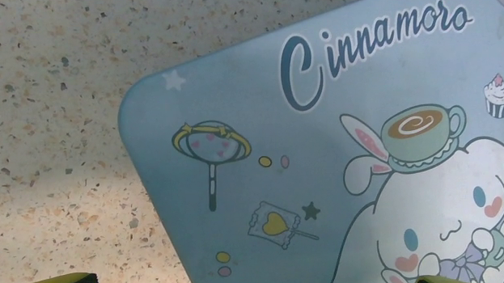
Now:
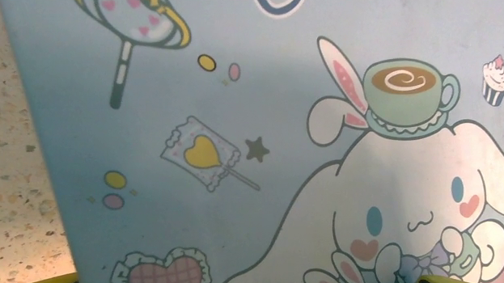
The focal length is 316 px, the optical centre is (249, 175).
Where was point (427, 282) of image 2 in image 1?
on the gripper
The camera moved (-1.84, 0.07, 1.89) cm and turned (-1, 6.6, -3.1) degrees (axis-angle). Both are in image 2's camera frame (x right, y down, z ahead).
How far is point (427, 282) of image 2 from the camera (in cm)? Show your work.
In image 1: it moves with the camera, so can't triangulate
Depth ~ 8.5 cm
